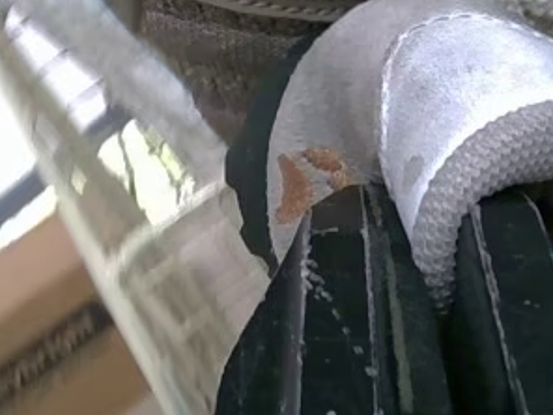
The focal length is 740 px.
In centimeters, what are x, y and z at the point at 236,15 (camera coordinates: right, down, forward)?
(-0.7, -3.5, 13.3)

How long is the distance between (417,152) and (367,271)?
16 mm

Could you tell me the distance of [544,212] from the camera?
0.082 m

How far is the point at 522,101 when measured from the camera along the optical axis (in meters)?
0.074

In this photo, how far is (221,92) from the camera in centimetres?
15.0

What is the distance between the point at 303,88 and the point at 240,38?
26 millimetres

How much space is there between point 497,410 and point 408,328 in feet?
0.034

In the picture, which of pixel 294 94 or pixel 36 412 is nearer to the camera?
pixel 294 94

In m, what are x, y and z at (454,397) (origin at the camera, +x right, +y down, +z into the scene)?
(0.017, 0.018, 0.069)

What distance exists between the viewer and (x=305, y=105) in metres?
0.116

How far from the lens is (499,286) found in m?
0.065

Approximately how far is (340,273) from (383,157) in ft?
0.071

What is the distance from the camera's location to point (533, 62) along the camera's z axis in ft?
0.265

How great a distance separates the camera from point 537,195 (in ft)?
0.264

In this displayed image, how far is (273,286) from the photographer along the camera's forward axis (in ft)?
0.235

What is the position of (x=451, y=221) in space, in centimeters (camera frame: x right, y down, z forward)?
(1.7, 0.1, 7.2)

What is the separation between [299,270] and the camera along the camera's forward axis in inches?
2.73

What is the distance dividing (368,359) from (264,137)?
0.233 ft

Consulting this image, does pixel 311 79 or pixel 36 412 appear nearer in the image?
pixel 311 79

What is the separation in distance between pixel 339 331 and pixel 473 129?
2.5 cm
